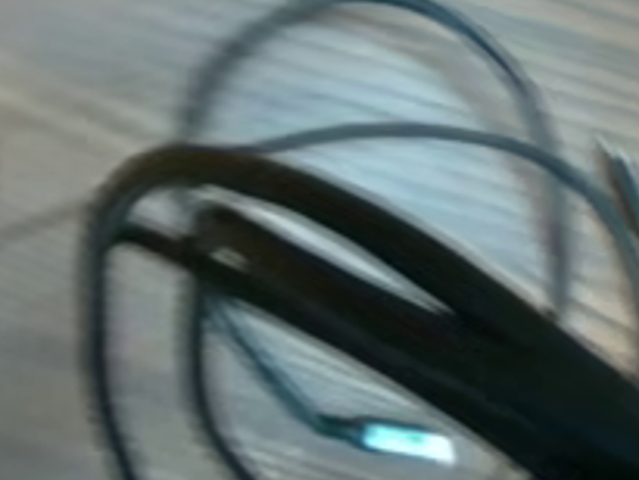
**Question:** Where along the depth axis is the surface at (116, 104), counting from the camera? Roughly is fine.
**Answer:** About 13 inches

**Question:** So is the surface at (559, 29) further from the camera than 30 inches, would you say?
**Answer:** Nope

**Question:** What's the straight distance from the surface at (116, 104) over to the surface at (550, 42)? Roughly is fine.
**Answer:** About 6 inches

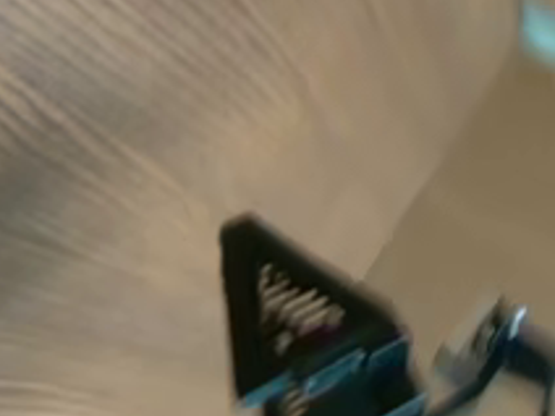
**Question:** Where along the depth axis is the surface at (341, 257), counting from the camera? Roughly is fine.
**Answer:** About 35 inches

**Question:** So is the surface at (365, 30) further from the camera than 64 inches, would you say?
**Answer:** Nope

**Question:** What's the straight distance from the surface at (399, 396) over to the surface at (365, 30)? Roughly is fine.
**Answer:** About 17 inches

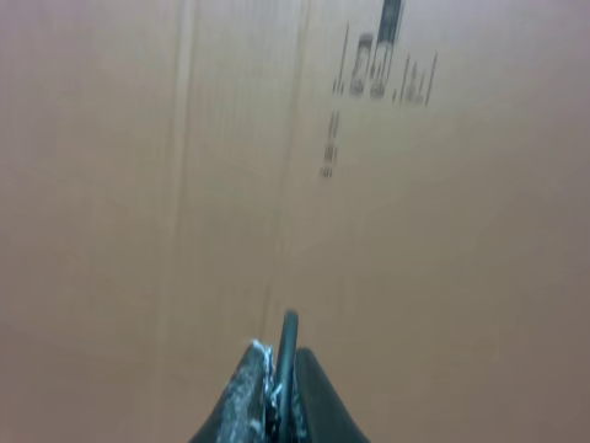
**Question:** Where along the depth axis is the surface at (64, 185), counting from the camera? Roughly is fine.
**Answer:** About 21 inches

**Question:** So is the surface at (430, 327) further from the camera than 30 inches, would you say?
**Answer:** Nope

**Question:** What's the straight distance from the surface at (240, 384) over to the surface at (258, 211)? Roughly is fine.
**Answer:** About 17 inches

